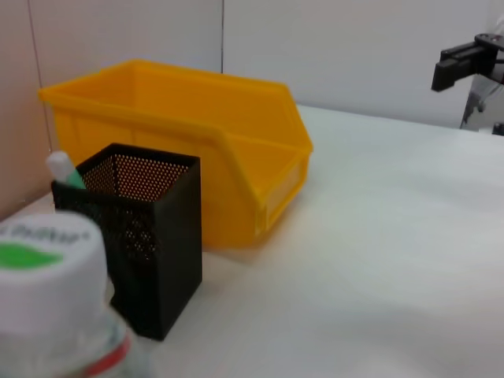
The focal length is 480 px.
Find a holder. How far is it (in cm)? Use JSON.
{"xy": [135, 237], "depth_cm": 29.5}
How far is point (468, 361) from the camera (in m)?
0.329
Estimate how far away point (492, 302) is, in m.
0.386
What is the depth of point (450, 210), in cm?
51.4
